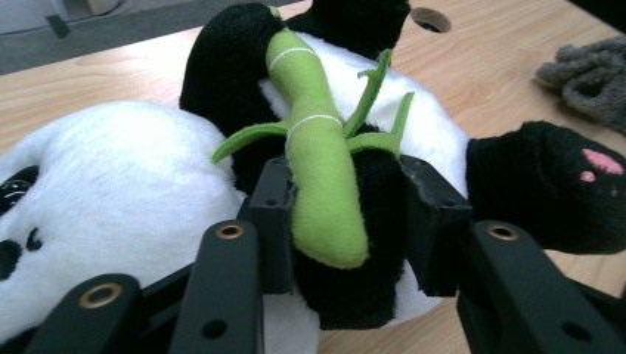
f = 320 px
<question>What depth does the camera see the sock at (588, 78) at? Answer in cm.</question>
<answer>27.8cm</answer>
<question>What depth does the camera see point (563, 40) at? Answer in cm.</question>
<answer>38.9cm</answer>
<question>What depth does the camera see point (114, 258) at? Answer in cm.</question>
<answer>7.7cm</answer>
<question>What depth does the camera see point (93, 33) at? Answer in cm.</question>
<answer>117.0cm</answer>
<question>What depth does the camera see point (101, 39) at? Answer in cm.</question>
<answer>116.2cm</answer>
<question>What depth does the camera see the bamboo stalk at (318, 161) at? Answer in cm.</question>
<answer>8.3cm</answer>
